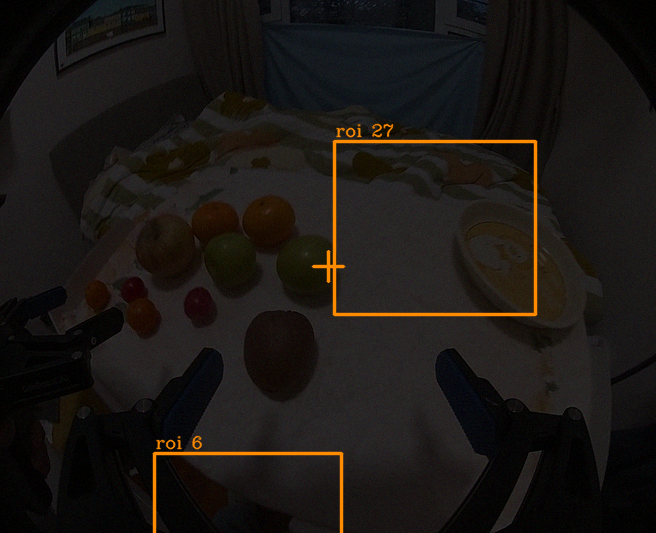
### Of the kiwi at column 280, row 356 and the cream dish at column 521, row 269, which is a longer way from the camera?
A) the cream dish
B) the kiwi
A

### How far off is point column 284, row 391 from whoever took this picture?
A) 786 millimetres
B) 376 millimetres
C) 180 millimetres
C

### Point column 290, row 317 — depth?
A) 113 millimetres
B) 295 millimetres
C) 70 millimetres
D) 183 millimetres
D

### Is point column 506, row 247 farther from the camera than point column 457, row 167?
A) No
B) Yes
A

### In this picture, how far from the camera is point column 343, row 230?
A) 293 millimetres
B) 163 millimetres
A

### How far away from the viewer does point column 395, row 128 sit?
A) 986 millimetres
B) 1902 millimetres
A

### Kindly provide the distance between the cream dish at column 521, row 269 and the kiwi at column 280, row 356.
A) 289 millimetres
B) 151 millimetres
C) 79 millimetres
A

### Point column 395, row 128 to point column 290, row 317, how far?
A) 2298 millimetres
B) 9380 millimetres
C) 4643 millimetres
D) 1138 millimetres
D

